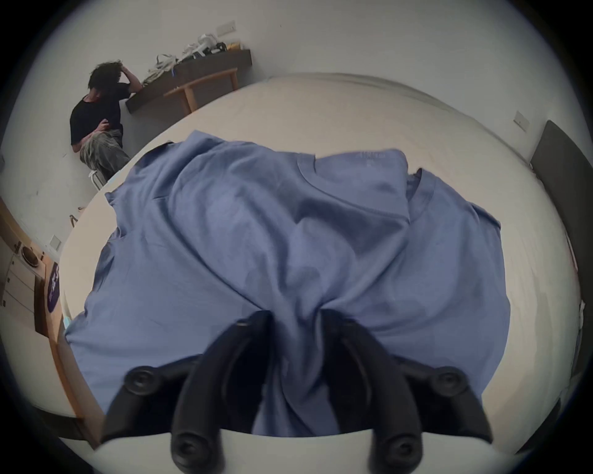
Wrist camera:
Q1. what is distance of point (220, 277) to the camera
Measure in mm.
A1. I'd say 169 millimetres.

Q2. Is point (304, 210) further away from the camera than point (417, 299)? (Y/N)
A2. Y

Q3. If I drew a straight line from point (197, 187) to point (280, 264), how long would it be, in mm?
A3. Close to 165 millimetres.

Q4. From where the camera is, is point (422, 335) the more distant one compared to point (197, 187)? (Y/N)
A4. N

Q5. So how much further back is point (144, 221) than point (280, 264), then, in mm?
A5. by 47 millimetres

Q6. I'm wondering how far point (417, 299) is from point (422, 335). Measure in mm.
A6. The distance is about 36 millimetres.

